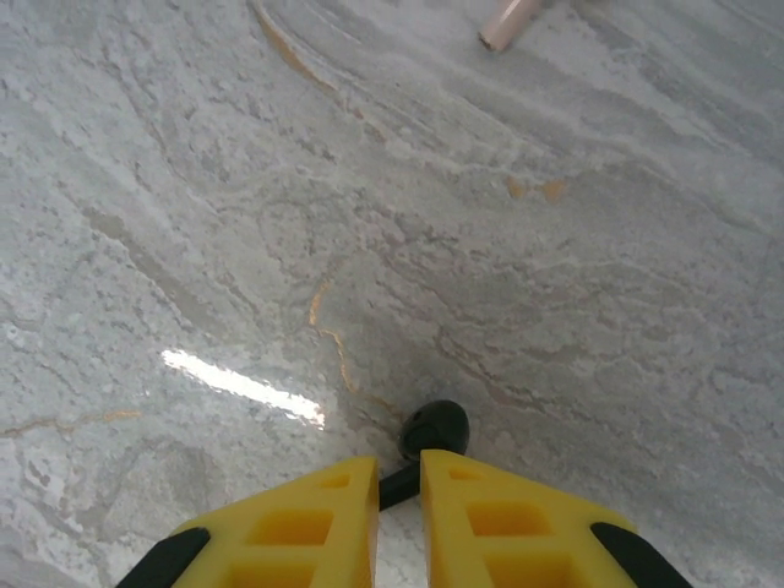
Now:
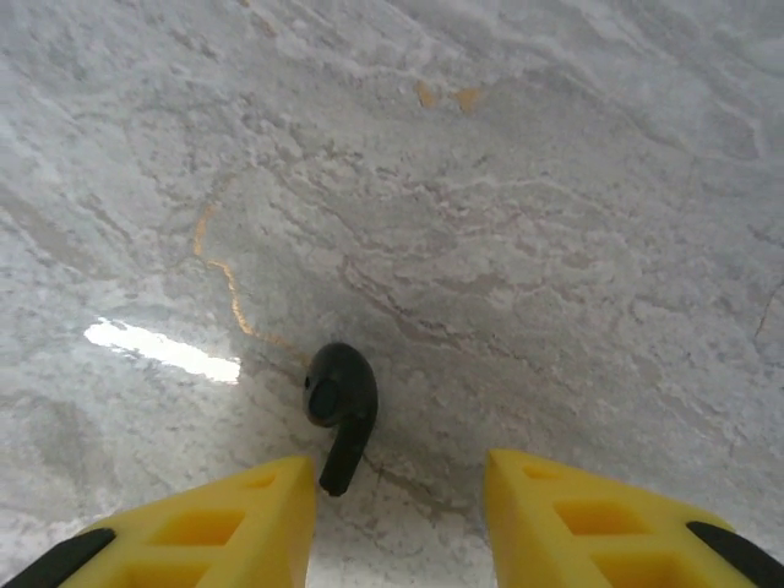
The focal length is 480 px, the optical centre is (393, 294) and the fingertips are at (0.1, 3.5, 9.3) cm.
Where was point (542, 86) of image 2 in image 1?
[621, 178]
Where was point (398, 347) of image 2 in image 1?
[487, 409]
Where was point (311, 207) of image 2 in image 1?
[412, 285]
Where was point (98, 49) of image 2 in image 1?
[240, 156]
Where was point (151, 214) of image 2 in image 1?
[275, 290]
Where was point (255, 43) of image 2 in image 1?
[367, 147]
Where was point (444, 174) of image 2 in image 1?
[530, 256]
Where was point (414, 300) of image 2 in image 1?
[502, 367]
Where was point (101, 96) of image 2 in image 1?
[239, 193]
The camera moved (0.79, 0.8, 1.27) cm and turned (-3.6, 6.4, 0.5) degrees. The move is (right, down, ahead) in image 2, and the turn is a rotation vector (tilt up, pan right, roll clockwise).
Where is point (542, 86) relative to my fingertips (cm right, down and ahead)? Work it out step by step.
Match in image 1: (621, 178)
Lens distortion: small
Without the rotation = (621, 178) rotated by (3.6, -6.4, -0.5) degrees = (560, 150)
Parallax in y = 150 - 86 = 64 px
Pixels from centre = 150 - 294 = -144 px
Depth = (focal length · move down - pixels from centre · move ahead) / parallax = (480 · 0.8 - (-144) · 1.27) / 64 = (384 - (-182.88)) / 64 = 566.88 / 64 = 8.9 cm
Right of the camera = (x - centre x) · depth / focal length = (542 - 393) · 8.9 / 480 = 2.8 cm
Down from the camera = (y - centre y) · depth / focal length = (86 - 294) · 8.9 / 480 = -3.9 cm
Offset = (right, down, depth) - fingertips = (2.8, -3.9, 8.9) - (0.1, 3.5, 9.3) = (2.7, -7.4, -0.4) cm
If I closed now, would that point be between the fingertips? no
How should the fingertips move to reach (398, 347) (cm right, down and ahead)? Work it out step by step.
Match in image 1: (487, 409)
Lens distortion: small
Without the rotation = (487, 409) rotated by (3.6, -6.4, -0.5) degrees = (432, 375)
Parallax in x = 432 - 398 = 34 px
Pixels from centre = 432 - 393 = 39 px
Depth = (focal length · move right - pixels from centre · move ahead) / parallax = (480 · 0.79 - 39 · 1.27) / 34 = (379.2 - 49.53) / 34 = 329.67 / 34 = 9.7 cm
Right of the camera = (x - centre x) · depth / focal length = (398 - 393) · 9.7 / 480 = 0.1 cm
Down from the camera = (y - centre y) · depth / focal length = (347 - 294) · 9.7 / 480 = 1.1 cm
Offset = (right, down, depth) - fingertips = (0.1, 1.1, 9.7) - (0.1, 3.5, 9.3) = (0.0, -2.4, 0.4) cm
If I closed now, would that point be between the fingertips? no
